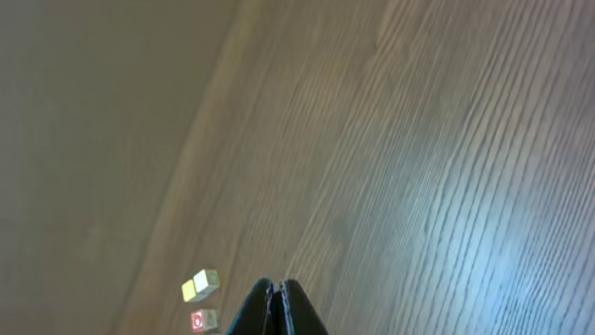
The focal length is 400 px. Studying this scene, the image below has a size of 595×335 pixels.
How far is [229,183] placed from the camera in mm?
720

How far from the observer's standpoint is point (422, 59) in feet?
1.764

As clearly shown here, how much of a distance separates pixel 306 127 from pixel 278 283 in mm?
246

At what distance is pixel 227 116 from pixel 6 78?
1.206ft

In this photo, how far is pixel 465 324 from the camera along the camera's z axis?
0.440 metres

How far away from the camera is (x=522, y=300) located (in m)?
0.413

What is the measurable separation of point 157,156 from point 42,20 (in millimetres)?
319

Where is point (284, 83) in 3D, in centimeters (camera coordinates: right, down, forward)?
(-2.3, -14.7, 68.8)

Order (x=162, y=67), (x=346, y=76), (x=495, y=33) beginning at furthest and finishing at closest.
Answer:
(x=162, y=67)
(x=346, y=76)
(x=495, y=33)

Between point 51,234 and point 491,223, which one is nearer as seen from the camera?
point 491,223

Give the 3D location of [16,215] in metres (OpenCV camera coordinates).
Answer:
(-0.482, 0.082, 0.649)

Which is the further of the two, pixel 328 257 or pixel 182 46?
pixel 182 46

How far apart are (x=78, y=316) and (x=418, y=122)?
746mm

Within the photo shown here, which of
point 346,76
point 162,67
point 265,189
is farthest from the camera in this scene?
point 162,67

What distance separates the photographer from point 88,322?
0.798 m

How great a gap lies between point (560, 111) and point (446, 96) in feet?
0.399

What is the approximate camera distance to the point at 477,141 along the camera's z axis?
472mm

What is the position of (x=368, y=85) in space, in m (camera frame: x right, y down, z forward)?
(0.103, -0.120, 0.581)

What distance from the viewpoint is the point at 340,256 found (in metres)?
0.549

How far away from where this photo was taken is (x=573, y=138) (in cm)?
41.5

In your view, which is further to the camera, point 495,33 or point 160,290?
point 160,290

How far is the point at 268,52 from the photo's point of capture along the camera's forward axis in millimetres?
734

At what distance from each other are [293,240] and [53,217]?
1.463 feet
